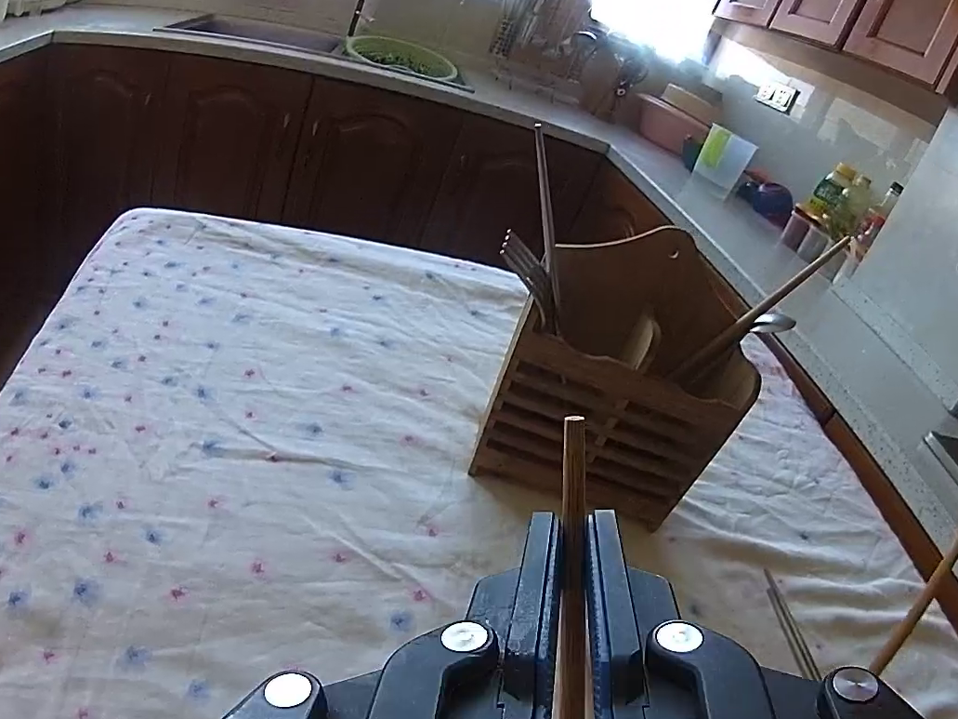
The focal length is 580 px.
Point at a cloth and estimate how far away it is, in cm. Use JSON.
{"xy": [214, 483], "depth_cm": 27.5}
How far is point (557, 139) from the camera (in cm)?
127.2
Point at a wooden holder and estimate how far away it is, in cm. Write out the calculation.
Position in the image: (652, 432)
Opposite edges: (516, 329), (744, 415)
Apparent size = √((744 - 516)² + (415 - 329)²) = 244 px
Actual size ≈ 14.6 cm
Depth = focal length · actual size / apparent size = 580 · 14.6 / 244 = 34.7 cm
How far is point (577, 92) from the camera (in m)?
1.580
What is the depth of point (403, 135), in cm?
117.1
